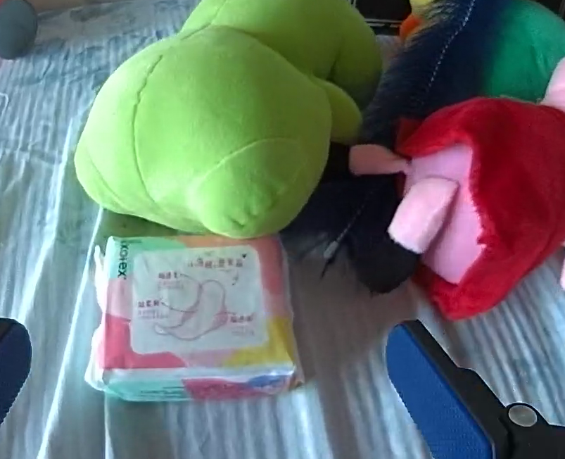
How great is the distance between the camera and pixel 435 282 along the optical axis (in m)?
0.216

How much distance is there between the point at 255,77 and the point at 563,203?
6.28 inches

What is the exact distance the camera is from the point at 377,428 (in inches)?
7.53

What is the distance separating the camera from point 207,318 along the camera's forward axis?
0.173 m

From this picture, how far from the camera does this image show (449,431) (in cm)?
8.2

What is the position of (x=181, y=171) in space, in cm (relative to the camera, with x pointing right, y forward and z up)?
(-4.2, 17.6, 2.4)

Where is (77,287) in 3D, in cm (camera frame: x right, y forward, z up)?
(-11.2, 22.1, -3.4)

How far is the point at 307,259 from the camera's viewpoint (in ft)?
0.800

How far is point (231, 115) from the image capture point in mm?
173

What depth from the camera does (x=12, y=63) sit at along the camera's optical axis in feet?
1.174

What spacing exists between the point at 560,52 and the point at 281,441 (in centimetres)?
29.8

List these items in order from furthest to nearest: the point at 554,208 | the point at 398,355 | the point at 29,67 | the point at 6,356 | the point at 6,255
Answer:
1. the point at 29,67
2. the point at 6,255
3. the point at 554,208
4. the point at 398,355
5. the point at 6,356

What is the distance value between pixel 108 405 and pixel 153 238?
0.085 metres

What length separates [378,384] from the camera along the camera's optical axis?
0.671 feet

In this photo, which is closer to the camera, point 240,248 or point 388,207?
point 240,248

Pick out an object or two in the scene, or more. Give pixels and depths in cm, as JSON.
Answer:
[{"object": "pastel pad packet", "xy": [194, 320], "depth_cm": 17.2}]

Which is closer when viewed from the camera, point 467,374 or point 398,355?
point 467,374

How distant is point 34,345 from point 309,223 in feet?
0.550
